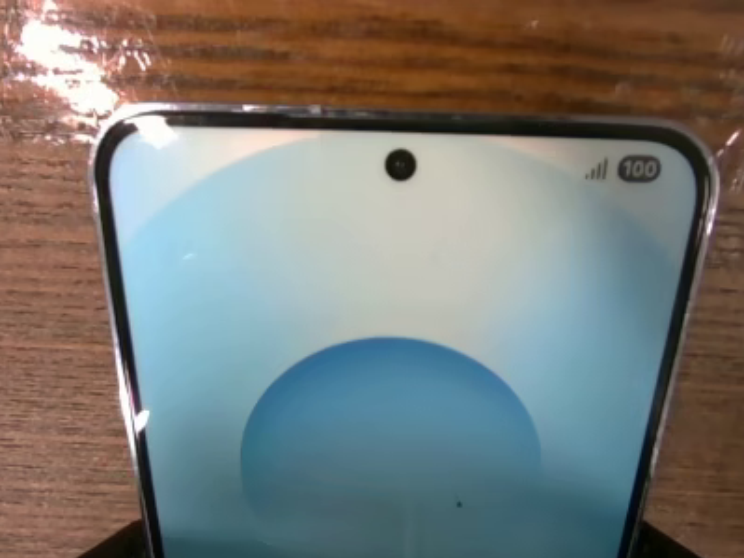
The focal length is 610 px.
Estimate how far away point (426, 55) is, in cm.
7.0
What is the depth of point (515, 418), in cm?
7.6
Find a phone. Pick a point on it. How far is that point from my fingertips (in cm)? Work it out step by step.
Where the fingertips would meet: pixel (386, 552), depth ≈ 9.5 cm
Phone: pixel (401, 279), depth ≈ 6.9 cm
Ahead = object depth − fingertip depth = 6.9 − 9.5 = -2.6 cm
Right of the fingertips ≈ 0.2 cm
Down from the fingertips ≈ -4.0 cm
Straight-line distance = √(ahead² + right² + down²) = √((-2.6)² + 0.2² + (-4.0)²) = 4.8 cm
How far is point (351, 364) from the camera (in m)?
0.072
